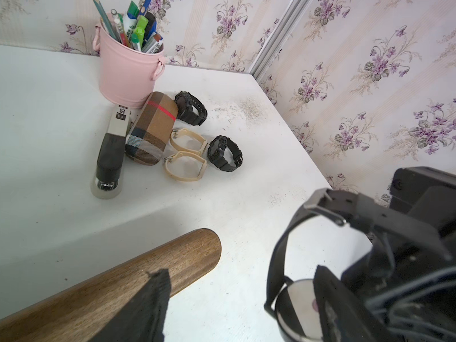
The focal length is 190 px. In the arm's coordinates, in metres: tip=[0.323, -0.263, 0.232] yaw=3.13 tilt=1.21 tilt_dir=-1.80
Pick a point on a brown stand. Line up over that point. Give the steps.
Brown stand: at (71, 316)
Going straight down, the gripper lands at: (155, 313)
Offset right in the picture ≈ -0.077 m
Offset up in the picture ≈ -0.010 m
Picture right, in the arm's axes = (cos(yaw), sin(yaw)) = (cos(3.13), sin(3.13)) = (-1.000, 0.012)
Picture up, in the arm's axes = (-sin(yaw), cos(yaw)) = (-0.012, -1.000)
Move = offset right · picture right + offset up · picture up = -0.077 · (-1.000, 0.012) + (-0.010) · (-0.012, -1.000) = (0.077, 0.009) m
New position = tip + move = (0.323, -0.263) + (0.077, 0.009) = (0.400, -0.254) m
Distance to move = √(0.077² + 0.009²) = 0.078 m
Lined up already (within 0.02 m)? 0.078 ≥ 0.02, so no
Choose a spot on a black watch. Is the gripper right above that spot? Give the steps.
Black watch: at (187, 101)
Going straight down, the gripper lands at: (155, 313)
Offset right in the picture ≈ -0.040 m, after correcting for the viewing angle (in raw pixels, the point is right of the landing spot)
Offset up in the picture ≈ 0.334 m
Picture right, in the arm's axes = (cos(yaw), sin(yaw)) = (cos(3.13), sin(3.13)) = (-1.000, 0.012)
Picture up, in the arm's axes = (-sin(yaw), cos(yaw)) = (-0.012, -1.000)
Move = offset right · picture right + offset up · picture up = -0.040 · (-1.000, 0.012) + 0.334 · (-0.012, -1.000) = (0.036, -0.334) m
New position = tip + move = (0.323, -0.263) + (0.036, -0.334) = (0.359, -0.597) m
Distance to move = √(0.036² + (-0.334)²) = 0.336 m
Lined up (within 0.02 m)? 0.336 ≥ 0.02, so no
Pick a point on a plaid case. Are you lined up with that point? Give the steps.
Plaid case: at (148, 134)
Going straight down, the gripper lands at: (155, 313)
Offset right in the picture ≈ -0.082 m
Offset up in the picture ≈ 0.227 m
Picture right, in the arm's axes = (cos(yaw), sin(yaw)) = (cos(3.13), sin(3.13)) = (-1.000, 0.012)
Picture up, in the arm's axes = (-sin(yaw), cos(yaw)) = (-0.012, -1.000)
Move = offset right · picture right + offset up · picture up = -0.082 · (-1.000, 0.012) + 0.227 · (-0.012, -1.000) = (0.079, -0.228) m
New position = tip + move = (0.323, -0.263) + (0.079, -0.228) = (0.402, -0.491) m
Distance to move = √(0.079² + (-0.228)²) = 0.241 m
Lined up (within 0.02 m)? 0.241 ≥ 0.02, so no
